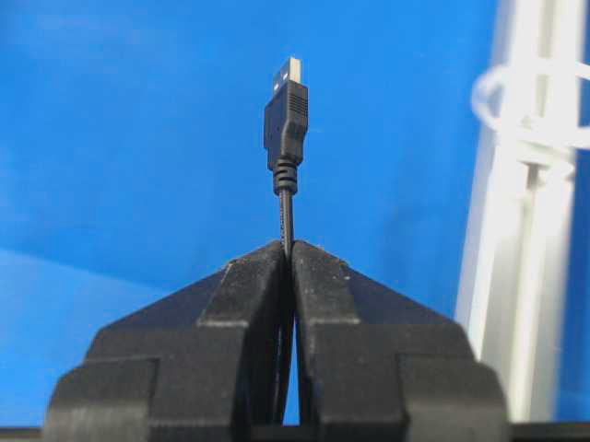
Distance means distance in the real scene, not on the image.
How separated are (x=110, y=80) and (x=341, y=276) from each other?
0.208 meters

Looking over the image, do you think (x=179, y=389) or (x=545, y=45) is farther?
(x=545, y=45)

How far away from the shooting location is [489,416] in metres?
0.065

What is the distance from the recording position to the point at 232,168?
0.262 m

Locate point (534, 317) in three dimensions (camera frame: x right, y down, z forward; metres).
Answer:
(0.087, 0.031, 0.214)

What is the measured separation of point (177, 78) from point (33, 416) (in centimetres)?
15.8

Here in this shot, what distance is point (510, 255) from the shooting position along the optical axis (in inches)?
8.66

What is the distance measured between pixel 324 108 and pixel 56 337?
15.0 cm

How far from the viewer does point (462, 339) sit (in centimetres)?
7.8

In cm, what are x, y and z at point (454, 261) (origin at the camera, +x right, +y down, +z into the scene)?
(6.6, 1.3, 24.4)

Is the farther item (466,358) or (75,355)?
(75,355)

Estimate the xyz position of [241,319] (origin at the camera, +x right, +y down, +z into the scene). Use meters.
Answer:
(-0.007, 0.013, 0.085)

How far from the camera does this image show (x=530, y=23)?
0.256 m

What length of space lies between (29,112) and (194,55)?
8.1cm

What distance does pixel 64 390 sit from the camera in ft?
0.217

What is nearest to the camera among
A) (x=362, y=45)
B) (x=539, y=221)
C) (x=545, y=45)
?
(x=539, y=221)

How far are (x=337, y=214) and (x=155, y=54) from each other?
4.72 inches

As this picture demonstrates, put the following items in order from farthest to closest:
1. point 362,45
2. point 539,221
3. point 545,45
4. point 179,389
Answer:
1. point 362,45
2. point 545,45
3. point 539,221
4. point 179,389

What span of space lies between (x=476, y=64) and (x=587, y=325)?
129mm

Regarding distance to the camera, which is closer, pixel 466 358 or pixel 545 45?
pixel 466 358

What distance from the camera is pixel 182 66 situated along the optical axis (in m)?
0.284

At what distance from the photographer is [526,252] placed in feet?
0.721

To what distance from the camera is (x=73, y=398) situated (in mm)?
65
